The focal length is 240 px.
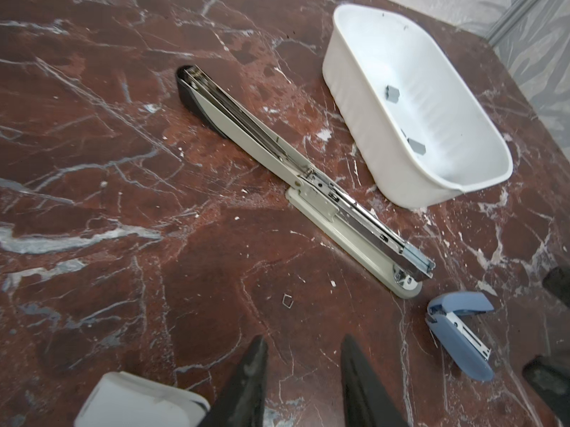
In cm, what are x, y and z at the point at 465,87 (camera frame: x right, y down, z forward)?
(22.6, -14.8, 28.3)

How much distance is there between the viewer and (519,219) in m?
0.319

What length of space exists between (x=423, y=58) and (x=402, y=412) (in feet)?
1.279

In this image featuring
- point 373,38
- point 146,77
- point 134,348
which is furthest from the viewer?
point 373,38

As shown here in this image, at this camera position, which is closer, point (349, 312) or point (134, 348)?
point (134, 348)

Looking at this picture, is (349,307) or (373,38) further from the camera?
(373,38)

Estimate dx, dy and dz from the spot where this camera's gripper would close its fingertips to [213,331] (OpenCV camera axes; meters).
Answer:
(-0.055, 0.025, 0.076)

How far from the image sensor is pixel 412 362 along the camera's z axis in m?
0.196

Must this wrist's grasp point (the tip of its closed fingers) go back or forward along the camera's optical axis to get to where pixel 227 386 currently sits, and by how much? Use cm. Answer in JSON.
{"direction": "back", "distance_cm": 2.4}

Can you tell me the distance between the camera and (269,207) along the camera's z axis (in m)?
0.218

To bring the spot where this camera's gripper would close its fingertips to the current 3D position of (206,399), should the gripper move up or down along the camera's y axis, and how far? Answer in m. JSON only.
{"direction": "down", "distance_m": 0.058}

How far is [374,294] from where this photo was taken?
21.2cm

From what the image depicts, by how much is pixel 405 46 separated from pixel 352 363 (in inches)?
15.66

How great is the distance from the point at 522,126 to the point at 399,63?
327 millimetres

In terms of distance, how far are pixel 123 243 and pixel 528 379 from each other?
0.236m

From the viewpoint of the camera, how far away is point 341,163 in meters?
0.264

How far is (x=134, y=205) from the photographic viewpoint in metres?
0.189

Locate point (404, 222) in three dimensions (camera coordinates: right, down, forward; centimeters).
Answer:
(13.3, 0.9, 25.6)

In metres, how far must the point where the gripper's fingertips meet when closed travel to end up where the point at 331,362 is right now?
0.106

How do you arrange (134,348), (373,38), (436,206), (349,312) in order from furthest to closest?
(373,38)
(436,206)
(349,312)
(134,348)

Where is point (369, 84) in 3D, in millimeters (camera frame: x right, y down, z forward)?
(82, -116, 225)

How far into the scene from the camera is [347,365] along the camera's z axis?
0.079 m

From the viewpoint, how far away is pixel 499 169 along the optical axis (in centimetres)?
24.6

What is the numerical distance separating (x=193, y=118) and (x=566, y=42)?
2.684 feet

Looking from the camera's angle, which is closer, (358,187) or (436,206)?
(358,187)

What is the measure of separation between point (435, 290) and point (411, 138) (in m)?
0.191

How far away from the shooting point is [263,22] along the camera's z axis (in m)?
0.329
